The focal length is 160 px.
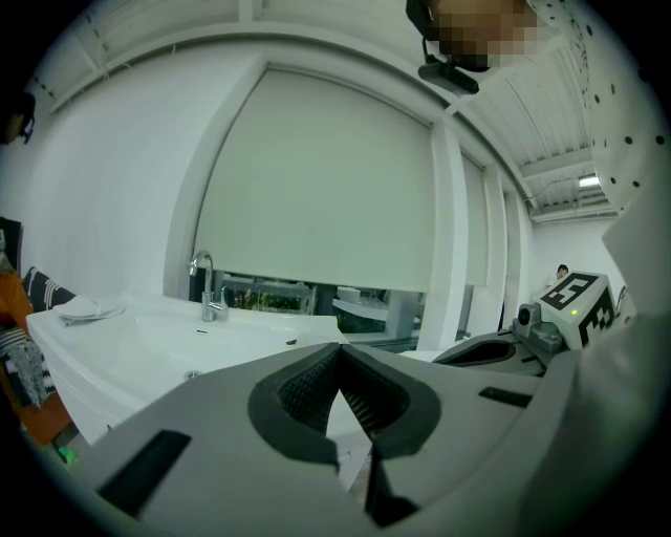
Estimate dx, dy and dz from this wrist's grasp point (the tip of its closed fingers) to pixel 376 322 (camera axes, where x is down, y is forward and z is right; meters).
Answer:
(0.524, 1.453, 0.393)

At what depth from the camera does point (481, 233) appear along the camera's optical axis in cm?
134.1

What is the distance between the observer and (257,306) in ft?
4.199

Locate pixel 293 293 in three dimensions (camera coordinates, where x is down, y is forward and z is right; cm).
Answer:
(23.5, 137.2, -40.5)

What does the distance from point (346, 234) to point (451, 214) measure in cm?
81.1

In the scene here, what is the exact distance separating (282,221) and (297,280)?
1.009 feet

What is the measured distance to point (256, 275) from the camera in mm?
726

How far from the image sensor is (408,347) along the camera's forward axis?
1.252m

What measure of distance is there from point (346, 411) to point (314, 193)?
0.880 metres

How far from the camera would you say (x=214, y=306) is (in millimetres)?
459

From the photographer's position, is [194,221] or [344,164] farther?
[344,164]

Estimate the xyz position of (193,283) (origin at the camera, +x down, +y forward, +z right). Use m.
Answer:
(0.089, 0.665, -0.772)

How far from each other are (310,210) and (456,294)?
44.22 inches

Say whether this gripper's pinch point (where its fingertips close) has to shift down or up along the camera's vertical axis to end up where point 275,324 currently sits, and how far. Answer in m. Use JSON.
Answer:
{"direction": "down", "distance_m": 0.168}

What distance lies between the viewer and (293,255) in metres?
0.776

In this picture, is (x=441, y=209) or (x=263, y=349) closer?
(x=263, y=349)

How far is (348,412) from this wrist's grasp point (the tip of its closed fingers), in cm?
23.6

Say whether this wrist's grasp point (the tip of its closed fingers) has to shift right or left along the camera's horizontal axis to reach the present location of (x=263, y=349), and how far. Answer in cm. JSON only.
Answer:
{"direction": "left", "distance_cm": 23.7}

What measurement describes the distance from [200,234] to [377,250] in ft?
3.169

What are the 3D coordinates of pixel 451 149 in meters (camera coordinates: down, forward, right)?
(-0.996, 0.977, 0.956)

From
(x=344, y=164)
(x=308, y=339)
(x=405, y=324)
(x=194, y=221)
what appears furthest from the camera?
(x=405, y=324)

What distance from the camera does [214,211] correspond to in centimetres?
64.3

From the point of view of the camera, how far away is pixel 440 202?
3.470ft

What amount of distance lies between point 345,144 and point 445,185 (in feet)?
2.694

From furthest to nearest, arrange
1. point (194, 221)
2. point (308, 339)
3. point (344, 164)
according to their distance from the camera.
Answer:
point (344, 164) → point (194, 221) → point (308, 339)

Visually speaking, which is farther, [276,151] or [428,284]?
[428,284]

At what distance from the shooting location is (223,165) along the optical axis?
2.095ft
